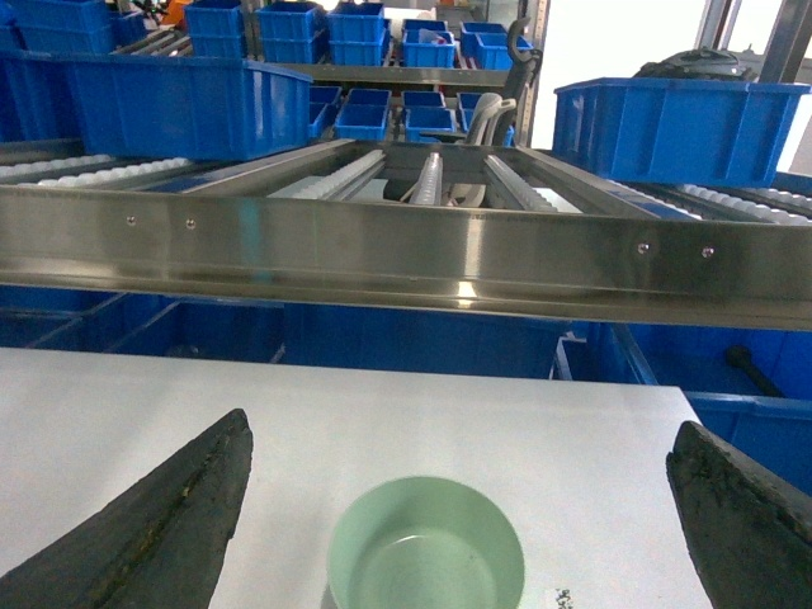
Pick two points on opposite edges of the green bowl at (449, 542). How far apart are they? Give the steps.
Actual span ≈ 12.3 cm
Endpoints: (330, 542), (519, 542)
Span in the image = 519 - 330 = 189 px
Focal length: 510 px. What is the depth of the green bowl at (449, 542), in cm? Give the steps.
Depth = focal length * actual span / span in the image = 510 * 12.3 / 189 = 33.2 cm
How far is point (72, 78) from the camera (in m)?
0.912
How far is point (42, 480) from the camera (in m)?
0.410
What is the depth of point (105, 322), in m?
1.241
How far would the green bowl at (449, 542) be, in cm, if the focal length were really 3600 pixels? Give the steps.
Depth = focal length * actual span / span in the image = 3600 * 12.3 / 189 = 234.3 cm
